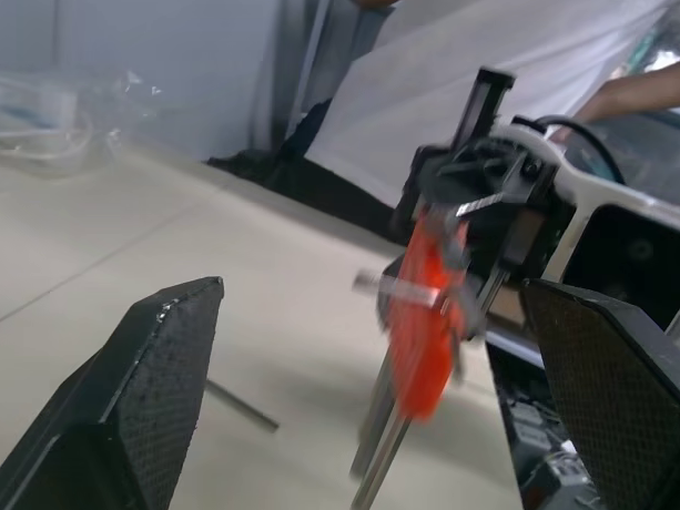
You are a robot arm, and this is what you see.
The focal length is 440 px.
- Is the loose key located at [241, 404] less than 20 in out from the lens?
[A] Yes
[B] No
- [A] Yes
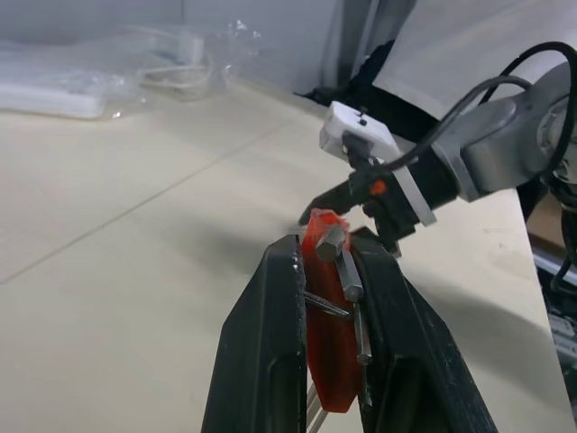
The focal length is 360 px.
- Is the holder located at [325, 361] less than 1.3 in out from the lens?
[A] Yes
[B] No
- [B] No
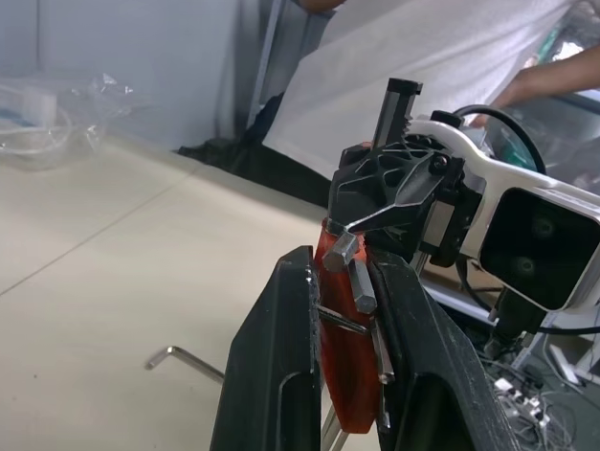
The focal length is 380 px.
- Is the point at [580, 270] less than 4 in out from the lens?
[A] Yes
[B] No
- [B] No
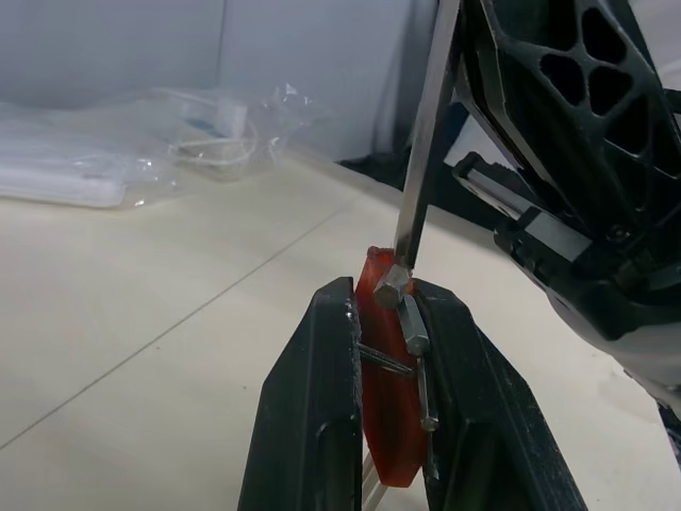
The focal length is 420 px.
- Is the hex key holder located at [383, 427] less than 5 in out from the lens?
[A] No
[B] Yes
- [B] Yes
